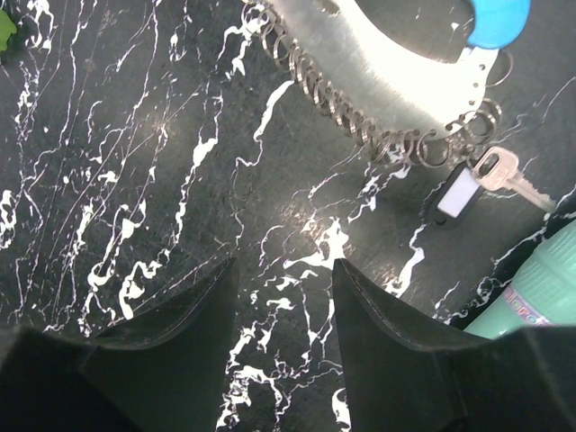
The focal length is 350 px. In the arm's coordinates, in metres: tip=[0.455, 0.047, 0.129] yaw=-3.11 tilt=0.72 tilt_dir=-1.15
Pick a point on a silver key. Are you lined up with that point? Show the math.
Silver key: at (506, 176)
Going straight down, the gripper lands at: (337, 216)
Offset right in the picture ≈ 0.103 m
Offset up in the picture ≈ 0.032 m
Picture right, in the arm's axes = (cos(yaw), sin(yaw)) = (cos(-3.11), sin(-3.11)) = (-1.000, -0.032)
Picture up, in the arm's axes = (-sin(yaw), cos(yaw)) = (0.032, -1.000)
Move = offset right * picture right + offset up * picture up = 0.103 * (-1.000, -0.032) + 0.032 * (0.032, -1.000) = (-0.102, -0.035) m
Goal = tip + move = (0.455, 0.047) + (-0.102, -0.035) = (0.353, 0.012) m
Distance to move = sqrt((-0.102)^2 + (-0.035)^2) = 0.108 m
Lined up (within 0.02 m)? 0.108 >= 0.02, so no
